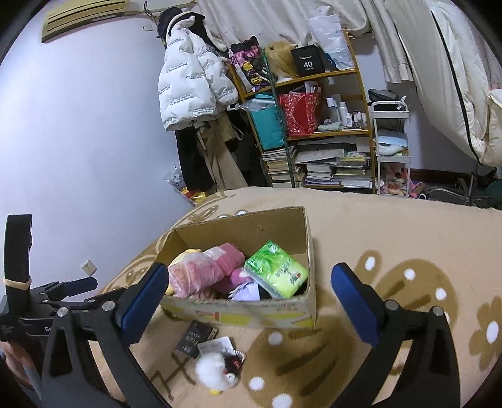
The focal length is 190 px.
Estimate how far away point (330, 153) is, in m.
1.009
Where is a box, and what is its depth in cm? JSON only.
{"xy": [307, 60], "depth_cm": 72.9}
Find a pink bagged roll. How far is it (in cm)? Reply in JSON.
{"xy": [199, 269], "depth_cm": 23.5}
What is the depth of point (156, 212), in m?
1.262
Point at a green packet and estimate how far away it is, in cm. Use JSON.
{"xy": [281, 275], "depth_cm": 22.7}
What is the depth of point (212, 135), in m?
1.129
